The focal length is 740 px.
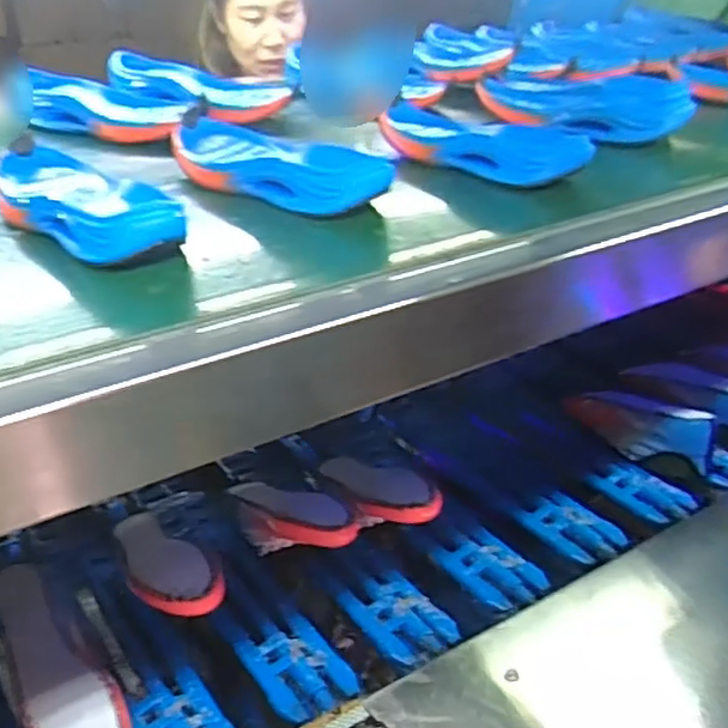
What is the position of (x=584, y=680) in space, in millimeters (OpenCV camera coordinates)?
(353, 510, 1131)

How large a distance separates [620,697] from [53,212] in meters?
1.057

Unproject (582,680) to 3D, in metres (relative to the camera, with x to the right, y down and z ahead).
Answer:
(0.350, 0.511, 1.133)

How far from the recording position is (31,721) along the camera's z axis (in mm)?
628

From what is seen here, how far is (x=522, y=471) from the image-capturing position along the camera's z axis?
110.3cm

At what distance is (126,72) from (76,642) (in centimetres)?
70.2

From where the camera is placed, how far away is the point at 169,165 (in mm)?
806

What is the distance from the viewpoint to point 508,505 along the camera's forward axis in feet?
3.272

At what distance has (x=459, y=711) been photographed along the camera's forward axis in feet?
2.196

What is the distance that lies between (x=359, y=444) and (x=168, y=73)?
53.7 cm

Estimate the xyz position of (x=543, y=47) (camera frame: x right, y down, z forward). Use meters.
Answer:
(0.280, -0.486, 1.334)

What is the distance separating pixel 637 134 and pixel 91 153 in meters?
0.587

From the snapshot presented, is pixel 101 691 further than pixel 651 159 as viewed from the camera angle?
No

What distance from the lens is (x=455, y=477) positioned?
1.089 m

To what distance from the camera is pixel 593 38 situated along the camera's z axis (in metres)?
1.352

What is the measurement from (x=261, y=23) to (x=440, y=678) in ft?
3.774

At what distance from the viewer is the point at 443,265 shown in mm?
615

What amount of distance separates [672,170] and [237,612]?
0.723 m

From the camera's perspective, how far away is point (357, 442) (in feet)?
3.524
